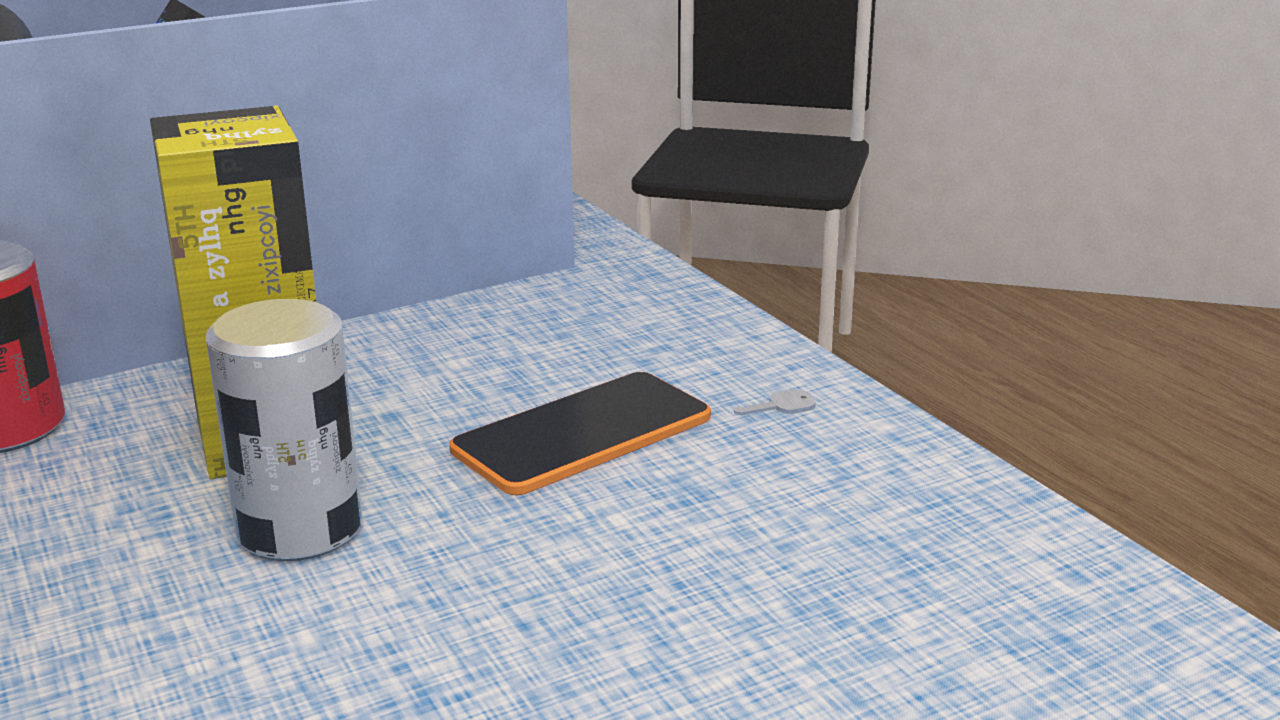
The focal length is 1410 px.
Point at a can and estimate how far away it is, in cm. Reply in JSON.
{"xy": [286, 427], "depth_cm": 69.1}
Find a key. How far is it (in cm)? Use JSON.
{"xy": [782, 403], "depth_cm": 87.8}
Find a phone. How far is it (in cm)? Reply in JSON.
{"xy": [578, 432], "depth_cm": 83.4}
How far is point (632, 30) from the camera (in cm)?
349.6
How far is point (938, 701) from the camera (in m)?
0.624
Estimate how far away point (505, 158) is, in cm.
102.8
